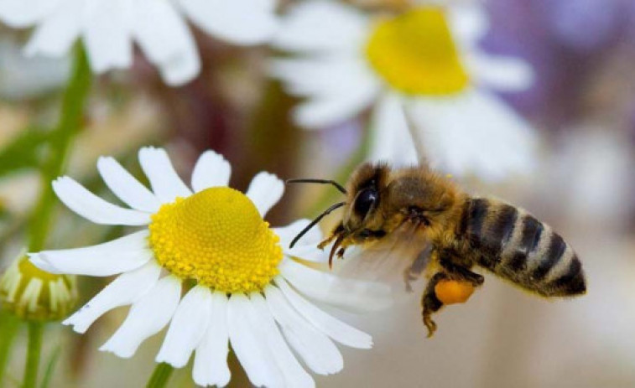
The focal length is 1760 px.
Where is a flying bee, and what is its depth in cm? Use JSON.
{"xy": [446, 236], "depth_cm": 10.0}
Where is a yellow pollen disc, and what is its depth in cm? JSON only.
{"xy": [216, 240], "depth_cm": 9.0}
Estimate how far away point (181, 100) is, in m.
0.144
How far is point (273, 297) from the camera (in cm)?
9.1
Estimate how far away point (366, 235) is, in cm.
9.7
